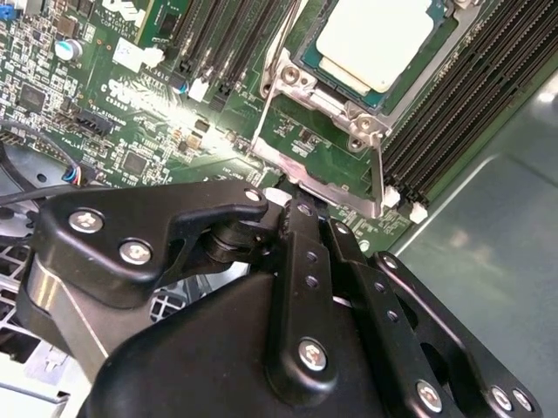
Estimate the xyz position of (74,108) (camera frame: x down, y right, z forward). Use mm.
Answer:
(-52, -106, 179)

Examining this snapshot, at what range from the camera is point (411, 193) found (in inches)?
7.52

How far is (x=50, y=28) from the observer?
16.1cm

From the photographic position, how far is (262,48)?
0.544 feet

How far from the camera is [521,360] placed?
12.7 cm

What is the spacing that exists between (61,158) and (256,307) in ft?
0.566

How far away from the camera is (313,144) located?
191mm

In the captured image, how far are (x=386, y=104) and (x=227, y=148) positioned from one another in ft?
0.288

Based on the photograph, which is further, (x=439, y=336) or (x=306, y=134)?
(x=306, y=134)

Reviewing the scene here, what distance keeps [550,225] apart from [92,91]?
220mm

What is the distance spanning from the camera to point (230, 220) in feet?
0.350

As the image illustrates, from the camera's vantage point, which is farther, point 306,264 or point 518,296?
point 518,296

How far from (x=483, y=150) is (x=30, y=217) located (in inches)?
11.20

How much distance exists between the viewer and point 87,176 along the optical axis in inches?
7.70

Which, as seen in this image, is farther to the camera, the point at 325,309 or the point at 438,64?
the point at 438,64

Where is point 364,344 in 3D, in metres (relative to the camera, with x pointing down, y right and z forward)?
(0.032, 0.020, 0.080)

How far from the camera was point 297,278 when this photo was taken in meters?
0.081

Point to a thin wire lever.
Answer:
(282, 44)

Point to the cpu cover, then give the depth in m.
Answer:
(373,170), 0.194 m
